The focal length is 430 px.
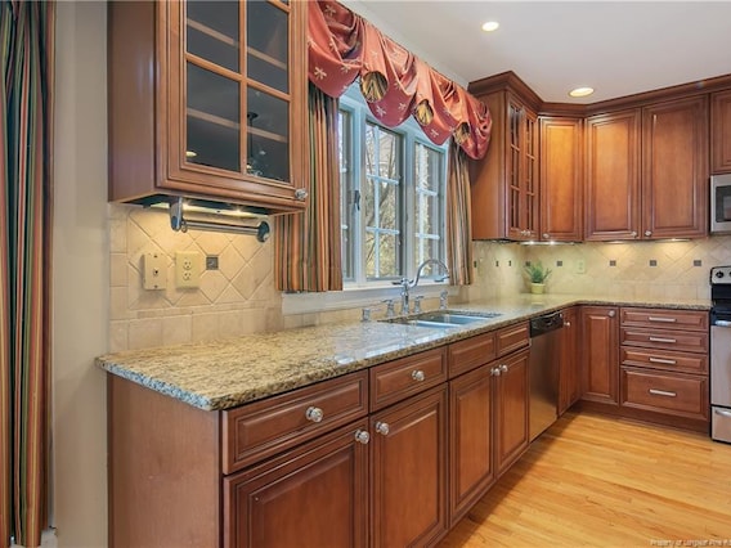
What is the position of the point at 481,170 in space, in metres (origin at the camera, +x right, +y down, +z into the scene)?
(0.86, -0.76, 3.14)

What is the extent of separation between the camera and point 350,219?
7.69 ft

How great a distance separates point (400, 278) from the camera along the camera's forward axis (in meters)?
2.73

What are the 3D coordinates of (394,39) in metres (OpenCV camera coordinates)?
(0.17, -1.33, 2.43)

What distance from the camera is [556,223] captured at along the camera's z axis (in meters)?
3.59

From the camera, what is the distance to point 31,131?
120cm

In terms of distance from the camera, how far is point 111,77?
1.36 m

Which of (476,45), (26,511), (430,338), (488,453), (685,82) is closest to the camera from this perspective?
(26,511)

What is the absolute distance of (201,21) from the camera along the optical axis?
1251 mm

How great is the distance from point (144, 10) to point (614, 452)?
3.22 meters

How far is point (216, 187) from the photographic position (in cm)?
127

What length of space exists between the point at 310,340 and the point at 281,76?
36.7 inches

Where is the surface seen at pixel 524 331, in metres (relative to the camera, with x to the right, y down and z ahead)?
(0.91, 0.33, 2.45)

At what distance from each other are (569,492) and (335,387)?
1.71m

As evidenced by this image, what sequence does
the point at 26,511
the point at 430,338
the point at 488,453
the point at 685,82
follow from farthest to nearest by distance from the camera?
the point at 685,82 → the point at 488,453 → the point at 430,338 → the point at 26,511

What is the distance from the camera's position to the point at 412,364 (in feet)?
5.10

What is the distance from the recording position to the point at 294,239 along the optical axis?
5.98ft

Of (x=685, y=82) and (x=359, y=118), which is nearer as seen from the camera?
(x=359, y=118)

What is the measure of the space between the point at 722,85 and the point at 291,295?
3.42 m

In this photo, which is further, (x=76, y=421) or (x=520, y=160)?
(x=520, y=160)

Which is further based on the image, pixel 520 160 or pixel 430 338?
pixel 520 160

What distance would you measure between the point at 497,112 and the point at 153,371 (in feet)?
9.24

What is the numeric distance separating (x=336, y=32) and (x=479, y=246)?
1985 millimetres
